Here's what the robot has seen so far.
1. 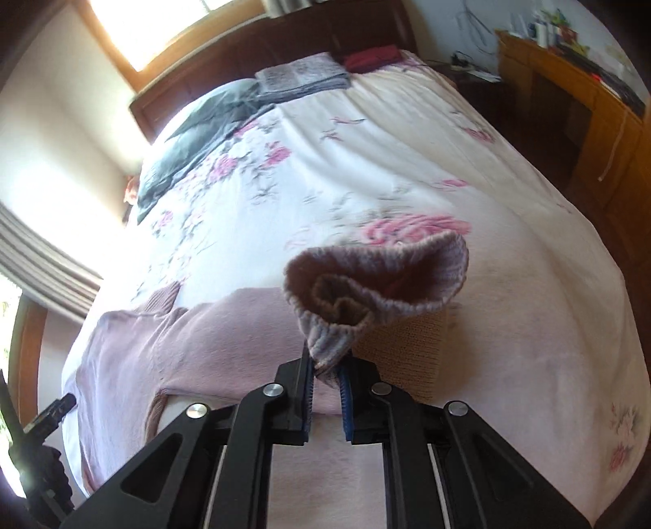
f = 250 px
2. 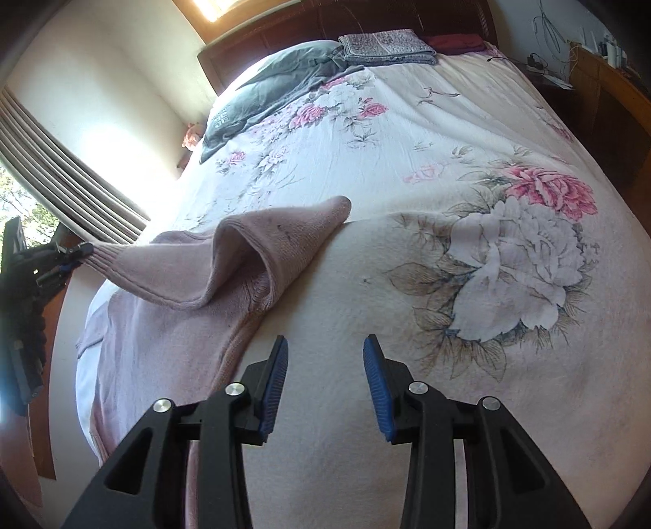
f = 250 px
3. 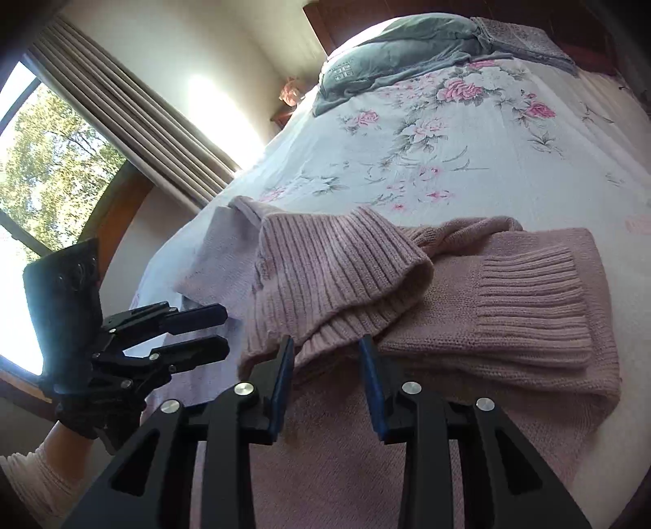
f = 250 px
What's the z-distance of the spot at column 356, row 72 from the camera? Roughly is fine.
27in or so.

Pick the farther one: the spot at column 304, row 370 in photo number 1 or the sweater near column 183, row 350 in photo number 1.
That would be the sweater near column 183, row 350 in photo number 1.

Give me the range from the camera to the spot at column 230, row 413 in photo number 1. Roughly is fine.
Somewhere near 3in.

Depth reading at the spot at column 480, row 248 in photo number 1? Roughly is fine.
Estimated at 8in.

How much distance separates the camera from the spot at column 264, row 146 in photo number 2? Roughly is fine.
Depth: 31in.

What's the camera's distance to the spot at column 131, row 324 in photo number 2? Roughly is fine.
12in.

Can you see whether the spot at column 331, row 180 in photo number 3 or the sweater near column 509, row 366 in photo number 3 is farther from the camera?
I think the spot at column 331, row 180 in photo number 3.

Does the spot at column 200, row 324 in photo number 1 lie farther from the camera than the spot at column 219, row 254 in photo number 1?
no

